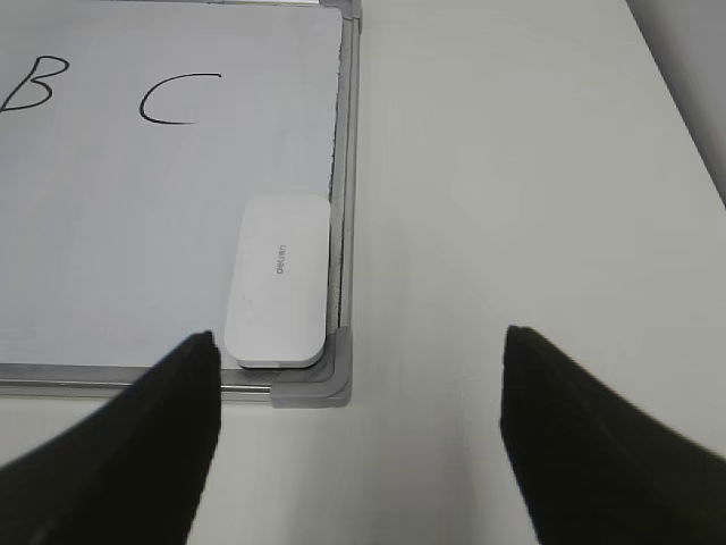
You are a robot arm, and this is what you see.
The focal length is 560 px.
The surface at (314,413) sits 33.1 centimeters from the camera.
The surface at (607,28) sits 58.0 centimeters from the camera.
The surface at (546,436) sits 9.8 centimeters from the camera.
The surface at (171,324) sits 36.0 centimeters from the camera.
The surface at (413,34) sits 57.2 centimeters from the camera.
The surface at (416,353) sits 35.6 centimeters from the camera.
Along the camera's viewing axis, the surface at (279,459) is 31.6 centimeters out.
The distance of the surface at (607,28) from the surface at (314,413) is about 49.7 centimeters.
